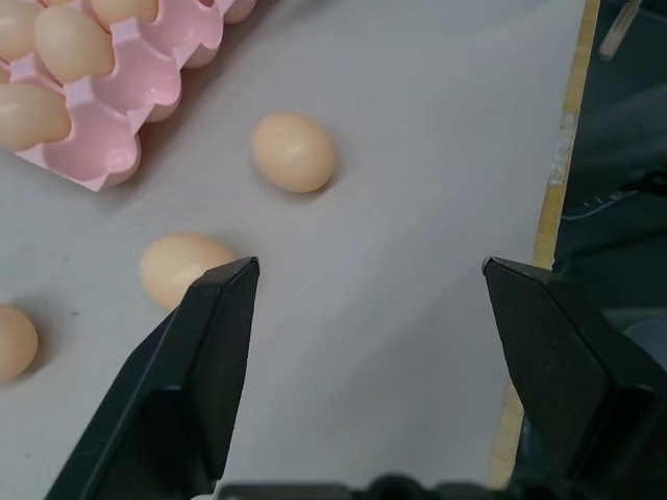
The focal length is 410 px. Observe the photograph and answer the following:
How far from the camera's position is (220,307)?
0.243 feet

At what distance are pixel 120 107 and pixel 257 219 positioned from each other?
4.24 inches

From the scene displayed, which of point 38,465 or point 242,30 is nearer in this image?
point 38,465

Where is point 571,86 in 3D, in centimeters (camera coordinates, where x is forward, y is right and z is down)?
(23.2, 13.6, -9.6)

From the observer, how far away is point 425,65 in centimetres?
24.8

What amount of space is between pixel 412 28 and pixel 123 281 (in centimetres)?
23.2

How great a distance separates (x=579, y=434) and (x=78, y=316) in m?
0.224

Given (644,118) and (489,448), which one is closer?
(489,448)

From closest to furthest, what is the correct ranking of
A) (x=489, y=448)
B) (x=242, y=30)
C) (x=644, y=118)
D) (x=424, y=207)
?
(x=489, y=448) < (x=424, y=207) < (x=242, y=30) < (x=644, y=118)

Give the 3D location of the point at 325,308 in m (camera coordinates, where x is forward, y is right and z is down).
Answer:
(0.197, -0.004, 0.026)

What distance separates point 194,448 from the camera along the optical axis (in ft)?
0.214

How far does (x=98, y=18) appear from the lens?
0.805 feet

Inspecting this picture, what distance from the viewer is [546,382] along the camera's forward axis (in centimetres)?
7.6

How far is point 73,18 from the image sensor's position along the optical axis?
0.750 ft

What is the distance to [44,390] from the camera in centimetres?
19.7

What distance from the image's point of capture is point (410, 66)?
0.817 ft

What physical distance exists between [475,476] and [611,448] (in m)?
0.120

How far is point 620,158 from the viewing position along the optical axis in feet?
1.370

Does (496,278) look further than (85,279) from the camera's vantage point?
No

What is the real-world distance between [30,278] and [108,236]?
0.047 m

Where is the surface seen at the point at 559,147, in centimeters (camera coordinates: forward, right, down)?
(21.8, 12.1, -5.8)

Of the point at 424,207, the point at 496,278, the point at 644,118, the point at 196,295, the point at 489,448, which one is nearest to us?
the point at 196,295

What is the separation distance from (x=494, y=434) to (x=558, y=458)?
0.363ft
